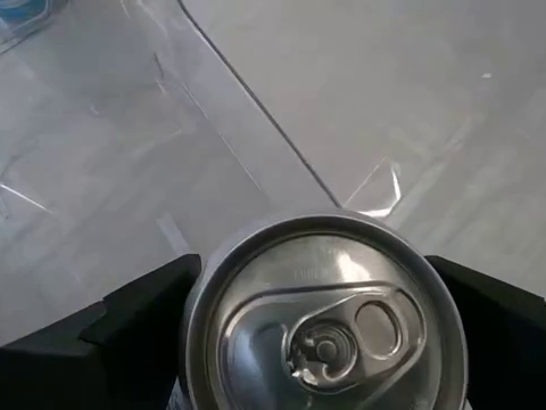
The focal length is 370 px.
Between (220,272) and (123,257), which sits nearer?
(220,272)

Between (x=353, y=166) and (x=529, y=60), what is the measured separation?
0.541 feet

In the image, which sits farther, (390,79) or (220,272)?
(390,79)

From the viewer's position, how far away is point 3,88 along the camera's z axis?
0.889 feet

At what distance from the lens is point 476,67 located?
0.27 metres

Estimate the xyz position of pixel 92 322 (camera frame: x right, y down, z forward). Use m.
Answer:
(-0.032, 0.021, 0.065)

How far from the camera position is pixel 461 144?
0.25m

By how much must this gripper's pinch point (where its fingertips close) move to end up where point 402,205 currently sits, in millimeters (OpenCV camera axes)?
(73, -20, 134)

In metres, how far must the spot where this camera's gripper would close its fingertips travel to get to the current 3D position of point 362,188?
0.15

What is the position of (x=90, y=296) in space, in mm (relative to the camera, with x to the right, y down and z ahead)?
(-112, 57, 229)

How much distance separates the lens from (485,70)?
271mm

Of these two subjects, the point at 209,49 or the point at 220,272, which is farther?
the point at 209,49

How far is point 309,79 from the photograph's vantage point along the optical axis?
27.0 cm

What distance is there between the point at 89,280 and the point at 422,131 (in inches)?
9.56

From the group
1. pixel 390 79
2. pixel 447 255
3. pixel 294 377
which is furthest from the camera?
pixel 390 79

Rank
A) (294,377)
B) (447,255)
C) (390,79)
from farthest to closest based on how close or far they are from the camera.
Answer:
(390,79)
(447,255)
(294,377)

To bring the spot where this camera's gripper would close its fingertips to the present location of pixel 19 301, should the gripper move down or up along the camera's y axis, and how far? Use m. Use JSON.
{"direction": "down", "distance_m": 0.039}

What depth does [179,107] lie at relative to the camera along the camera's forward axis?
0.27 m

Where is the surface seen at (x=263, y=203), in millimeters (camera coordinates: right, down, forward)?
(-6, -1, 244)

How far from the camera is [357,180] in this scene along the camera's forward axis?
24.8cm

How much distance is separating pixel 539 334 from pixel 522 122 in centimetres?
25.0

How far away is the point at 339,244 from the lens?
0.08 metres

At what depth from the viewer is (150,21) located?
0.939 feet

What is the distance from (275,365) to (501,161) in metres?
0.25

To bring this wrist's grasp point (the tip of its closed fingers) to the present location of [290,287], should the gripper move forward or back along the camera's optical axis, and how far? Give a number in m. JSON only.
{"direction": "back", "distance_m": 0.029}

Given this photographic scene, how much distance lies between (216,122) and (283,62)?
2.72 inches

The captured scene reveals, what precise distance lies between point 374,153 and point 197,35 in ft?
0.53
